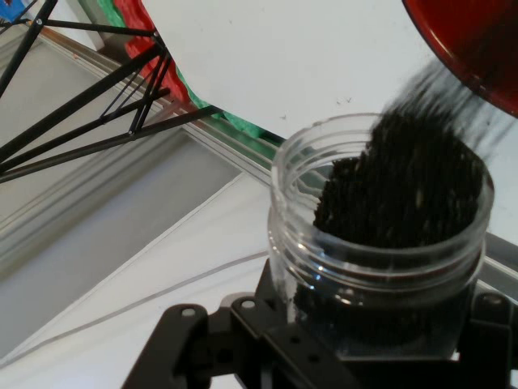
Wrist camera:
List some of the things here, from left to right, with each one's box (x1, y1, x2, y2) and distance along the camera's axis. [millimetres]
- black metal truss frame: [0, 0, 221, 183], 893 mm
- red plastic sheet: [113, 0, 190, 102], 1000 mm

